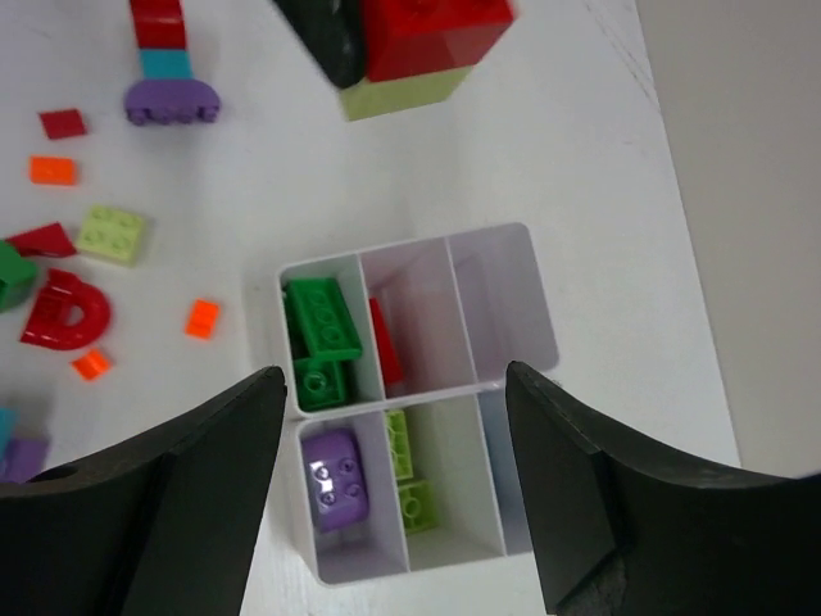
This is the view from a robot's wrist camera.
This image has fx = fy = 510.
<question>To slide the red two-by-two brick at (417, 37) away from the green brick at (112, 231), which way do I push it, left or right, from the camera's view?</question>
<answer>right</answer>
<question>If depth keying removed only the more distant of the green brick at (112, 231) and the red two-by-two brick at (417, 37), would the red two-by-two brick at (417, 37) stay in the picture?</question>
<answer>yes</answer>
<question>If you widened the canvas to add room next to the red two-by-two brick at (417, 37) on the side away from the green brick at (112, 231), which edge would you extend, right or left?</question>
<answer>right</answer>
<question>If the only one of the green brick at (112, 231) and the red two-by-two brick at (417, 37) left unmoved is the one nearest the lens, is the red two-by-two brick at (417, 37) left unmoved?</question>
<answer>yes</answer>
